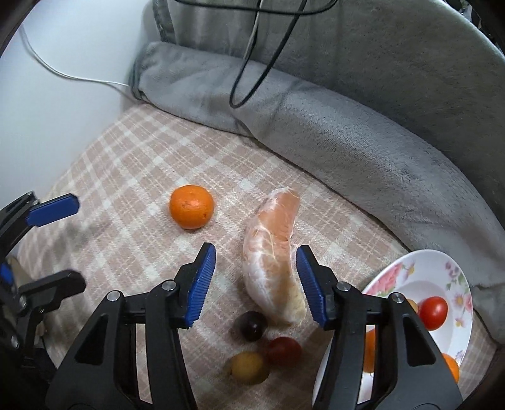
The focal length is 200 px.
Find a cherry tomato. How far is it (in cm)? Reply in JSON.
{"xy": [283, 350], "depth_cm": 9.4}
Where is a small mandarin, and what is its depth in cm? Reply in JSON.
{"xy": [190, 204], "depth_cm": 13.8}
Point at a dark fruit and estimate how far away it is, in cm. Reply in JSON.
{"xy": [253, 323], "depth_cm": 10.6}
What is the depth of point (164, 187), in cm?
18.0
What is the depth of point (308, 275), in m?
0.089
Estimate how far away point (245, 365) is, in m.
0.087
